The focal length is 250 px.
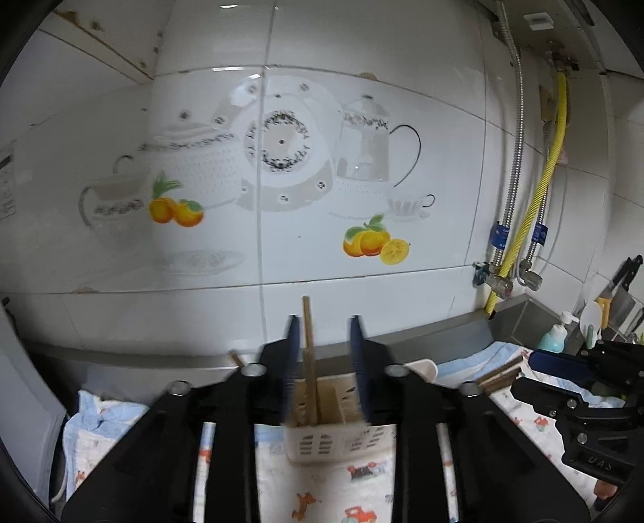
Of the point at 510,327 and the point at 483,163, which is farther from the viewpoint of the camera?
the point at 510,327

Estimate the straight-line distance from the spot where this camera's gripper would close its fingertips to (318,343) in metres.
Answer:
0.241

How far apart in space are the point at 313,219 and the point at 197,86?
0.661 ft

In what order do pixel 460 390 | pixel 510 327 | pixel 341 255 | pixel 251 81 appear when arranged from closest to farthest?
pixel 460 390 → pixel 251 81 → pixel 341 255 → pixel 510 327

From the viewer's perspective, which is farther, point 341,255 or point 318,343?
point 318,343

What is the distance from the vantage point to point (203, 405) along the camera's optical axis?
0.068 metres

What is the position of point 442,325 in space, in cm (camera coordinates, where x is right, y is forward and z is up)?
(21.8, 41.0, -12.0)

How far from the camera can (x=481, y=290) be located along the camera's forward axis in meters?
0.432

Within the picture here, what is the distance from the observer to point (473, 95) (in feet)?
0.872

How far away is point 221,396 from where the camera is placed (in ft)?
0.216

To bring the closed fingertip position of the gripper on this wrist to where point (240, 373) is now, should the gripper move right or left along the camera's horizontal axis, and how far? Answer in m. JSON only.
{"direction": "left", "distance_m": 0.030}

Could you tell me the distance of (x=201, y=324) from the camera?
0.949 ft

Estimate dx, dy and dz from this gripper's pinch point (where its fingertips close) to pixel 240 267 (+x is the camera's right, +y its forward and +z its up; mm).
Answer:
(-98, 145, 27)

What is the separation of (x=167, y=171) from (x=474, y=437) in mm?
300

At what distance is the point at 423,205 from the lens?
12.31 inches

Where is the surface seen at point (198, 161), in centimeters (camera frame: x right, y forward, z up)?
(-13.0, 21.7, 10.2)

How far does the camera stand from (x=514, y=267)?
41.8 cm

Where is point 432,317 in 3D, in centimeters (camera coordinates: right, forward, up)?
(19.3, 40.9, -10.3)

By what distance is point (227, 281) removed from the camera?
0.912 feet

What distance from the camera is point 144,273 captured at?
0.791 feet

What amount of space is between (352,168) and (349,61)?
132 mm

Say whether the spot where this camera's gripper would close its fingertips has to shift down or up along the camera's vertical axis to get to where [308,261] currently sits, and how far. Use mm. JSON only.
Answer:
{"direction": "up", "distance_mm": 34}

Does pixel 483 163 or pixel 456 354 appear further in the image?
pixel 456 354

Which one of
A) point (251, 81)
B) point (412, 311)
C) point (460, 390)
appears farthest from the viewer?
point (412, 311)

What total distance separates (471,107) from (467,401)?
15.31 inches

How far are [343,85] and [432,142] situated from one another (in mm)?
138

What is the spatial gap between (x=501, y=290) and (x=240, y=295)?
410 millimetres
